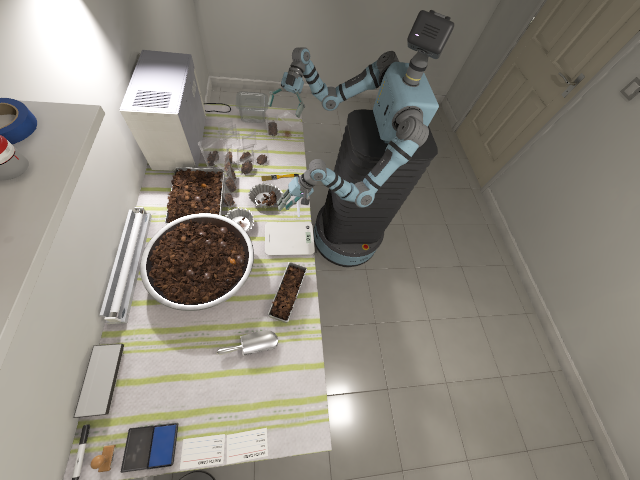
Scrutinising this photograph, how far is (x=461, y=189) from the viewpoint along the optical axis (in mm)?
2671

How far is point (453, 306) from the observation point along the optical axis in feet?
6.789

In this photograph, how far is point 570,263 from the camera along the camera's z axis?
1901 mm

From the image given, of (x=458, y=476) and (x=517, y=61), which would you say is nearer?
(x=458, y=476)

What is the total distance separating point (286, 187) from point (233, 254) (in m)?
0.483

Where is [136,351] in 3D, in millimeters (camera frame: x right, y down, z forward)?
(-647, 393, 980)

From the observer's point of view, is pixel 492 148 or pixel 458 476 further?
pixel 492 148

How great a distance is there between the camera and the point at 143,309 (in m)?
1.049

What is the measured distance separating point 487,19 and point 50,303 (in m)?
3.674

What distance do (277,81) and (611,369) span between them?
3510mm

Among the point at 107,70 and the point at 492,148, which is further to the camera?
the point at 492,148

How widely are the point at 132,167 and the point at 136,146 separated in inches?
4.50

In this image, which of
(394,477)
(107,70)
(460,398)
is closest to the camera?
(107,70)

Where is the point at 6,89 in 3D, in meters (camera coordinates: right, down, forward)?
(-0.738, -0.354, 0.654)

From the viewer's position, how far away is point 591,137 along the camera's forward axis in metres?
1.768

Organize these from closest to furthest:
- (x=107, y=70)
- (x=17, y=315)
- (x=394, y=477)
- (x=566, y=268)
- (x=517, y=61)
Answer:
(x=17, y=315) → (x=107, y=70) → (x=394, y=477) → (x=566, y=268) → (x=517, y=61)

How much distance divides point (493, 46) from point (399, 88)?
2.282 meters

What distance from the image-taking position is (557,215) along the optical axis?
1984 mm

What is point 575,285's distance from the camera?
1.872 m

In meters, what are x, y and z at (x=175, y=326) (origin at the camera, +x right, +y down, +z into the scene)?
(-0.539, 0.323, 1.036)

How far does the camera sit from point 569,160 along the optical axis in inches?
74.80

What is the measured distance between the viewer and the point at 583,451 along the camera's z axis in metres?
1.723

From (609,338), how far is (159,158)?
271.3 centimetres
